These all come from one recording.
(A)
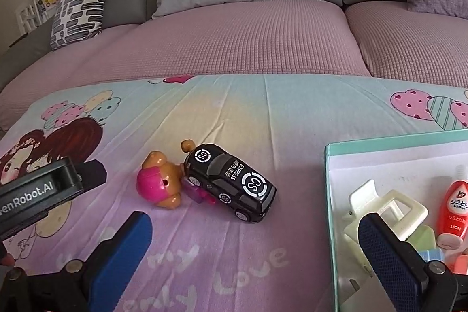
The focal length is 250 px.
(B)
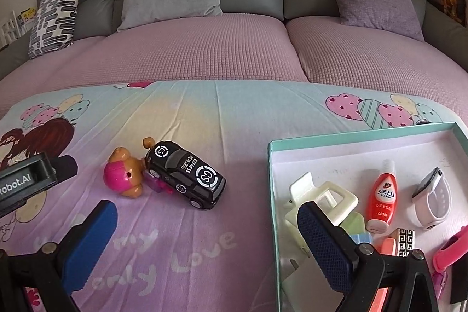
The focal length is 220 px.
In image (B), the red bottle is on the right.
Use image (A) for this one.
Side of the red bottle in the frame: right.
